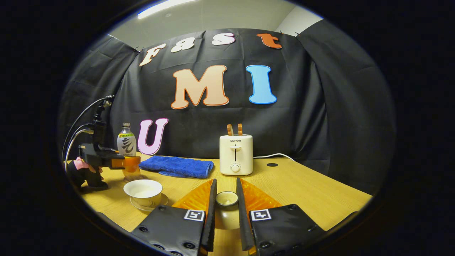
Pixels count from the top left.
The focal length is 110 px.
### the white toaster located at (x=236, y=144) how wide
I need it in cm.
Around 12.7 centimeters across.

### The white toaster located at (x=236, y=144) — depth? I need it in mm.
412 millimeters or so.

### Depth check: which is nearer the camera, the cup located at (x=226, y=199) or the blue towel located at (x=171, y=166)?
The cup is nearer the lens.

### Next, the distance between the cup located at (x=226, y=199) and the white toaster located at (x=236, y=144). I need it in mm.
approx 307 millimeters

